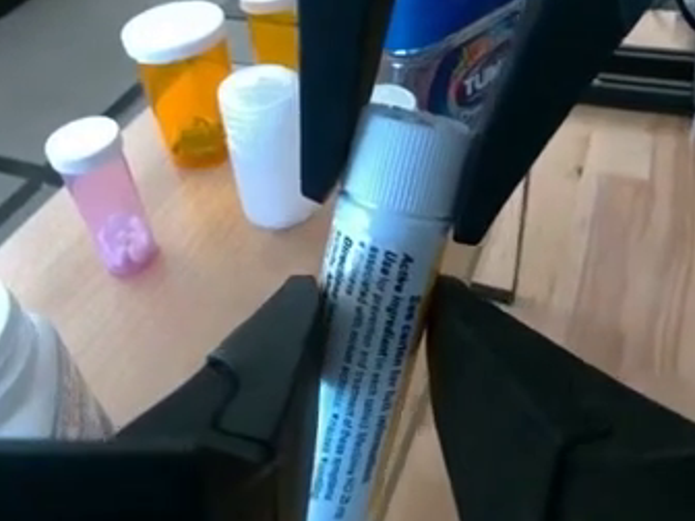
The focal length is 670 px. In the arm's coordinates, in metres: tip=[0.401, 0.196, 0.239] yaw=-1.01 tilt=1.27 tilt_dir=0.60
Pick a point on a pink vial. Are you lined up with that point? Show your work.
Pink vial: pixel (85, 156)
Where the gripper would land if it went straight down: (384, 310)
Gap right in the picture ≈ -0.100 m
Gap up in the picture ≈ 0.122 m
Picture right, in the arm's axes = (cos(yaw), sin(yaw)) = (cos(-1.01), sin(-1.01)) = (0.532, -0.847)
Picture up, in the arm's axes = (-sin(yaw), cos(yaw)) = (0.847, 0.532)
Move = gap right · picture right + gap up · picture up = -0.100 · (0.532, -0.847) + 0.122 · (0.847, 0.532) = (0.050, 0.150) m
Goal = tip + move = (0.401, 0.196) + (0.050, 0.150) = (0.451, 0.346) m
Distance to move = √(0.050² + 0.150²) = 0.158 m
Lined up (within 0.02 m)? 0.158 ≥ 0.02, so no
